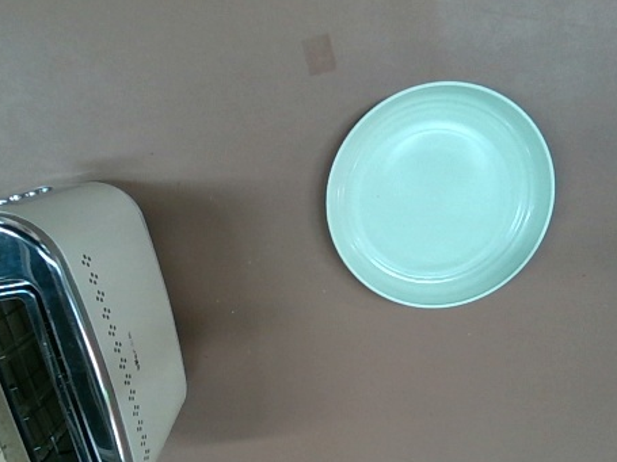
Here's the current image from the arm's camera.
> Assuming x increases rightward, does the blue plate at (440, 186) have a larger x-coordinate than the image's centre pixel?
yes
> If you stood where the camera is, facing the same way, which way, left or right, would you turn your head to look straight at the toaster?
left
